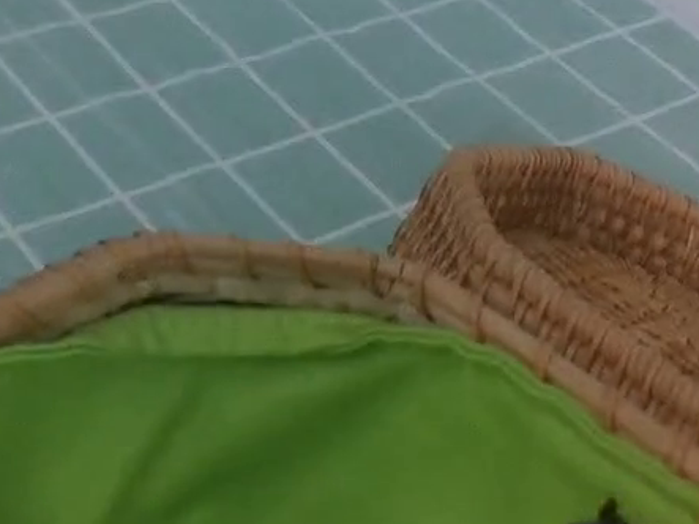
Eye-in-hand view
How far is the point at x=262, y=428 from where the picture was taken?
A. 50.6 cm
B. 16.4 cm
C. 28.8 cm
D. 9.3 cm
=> C. 28.8 cm
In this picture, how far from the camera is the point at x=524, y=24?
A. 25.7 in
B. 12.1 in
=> A. 25.7 in
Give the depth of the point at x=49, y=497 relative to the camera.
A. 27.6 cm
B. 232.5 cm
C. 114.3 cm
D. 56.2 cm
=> A. 27.6 cm
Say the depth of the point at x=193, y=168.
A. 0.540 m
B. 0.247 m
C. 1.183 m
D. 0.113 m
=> A. 0.540 m
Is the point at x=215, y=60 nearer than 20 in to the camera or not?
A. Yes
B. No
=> B. No
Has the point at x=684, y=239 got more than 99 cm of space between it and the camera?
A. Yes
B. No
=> B. No
